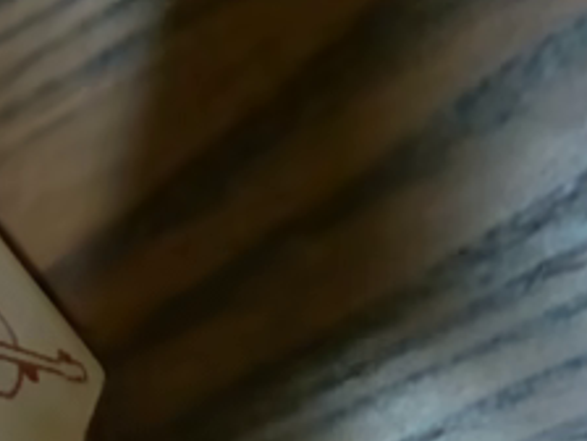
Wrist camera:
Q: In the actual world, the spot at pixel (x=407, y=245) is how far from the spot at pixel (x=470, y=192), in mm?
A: Straight line: 7 millimetres.
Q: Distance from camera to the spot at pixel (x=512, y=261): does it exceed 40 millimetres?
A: Yes.
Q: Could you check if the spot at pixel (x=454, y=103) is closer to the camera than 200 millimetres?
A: Yes.
